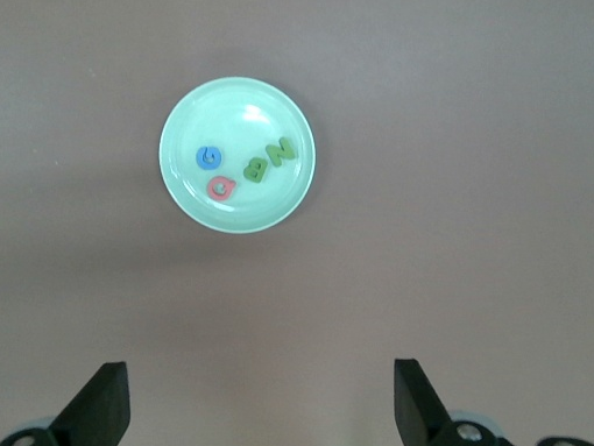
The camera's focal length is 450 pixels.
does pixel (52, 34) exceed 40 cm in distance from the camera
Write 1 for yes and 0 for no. 1
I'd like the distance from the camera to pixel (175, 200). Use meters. 0.580
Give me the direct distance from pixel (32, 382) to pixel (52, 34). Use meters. 0.496
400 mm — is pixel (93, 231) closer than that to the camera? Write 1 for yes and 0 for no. 0
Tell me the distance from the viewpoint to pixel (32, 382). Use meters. 0.668
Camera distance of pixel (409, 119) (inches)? 23.3
